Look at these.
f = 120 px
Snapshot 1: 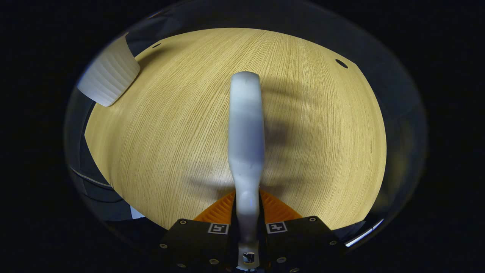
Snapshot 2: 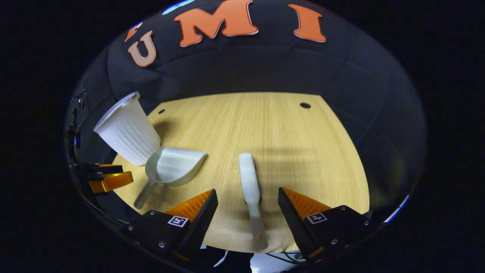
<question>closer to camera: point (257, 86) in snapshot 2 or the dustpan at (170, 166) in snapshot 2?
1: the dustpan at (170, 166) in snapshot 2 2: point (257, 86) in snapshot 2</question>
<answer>1</answer>
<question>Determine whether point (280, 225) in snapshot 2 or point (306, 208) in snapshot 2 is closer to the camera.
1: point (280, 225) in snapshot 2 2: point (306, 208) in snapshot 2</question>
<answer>2</answer>
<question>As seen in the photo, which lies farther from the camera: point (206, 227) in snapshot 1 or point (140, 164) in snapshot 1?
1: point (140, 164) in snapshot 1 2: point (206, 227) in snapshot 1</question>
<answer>1</answer>
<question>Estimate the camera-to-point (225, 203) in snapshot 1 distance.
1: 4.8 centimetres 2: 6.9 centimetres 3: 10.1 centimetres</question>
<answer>3</answer>
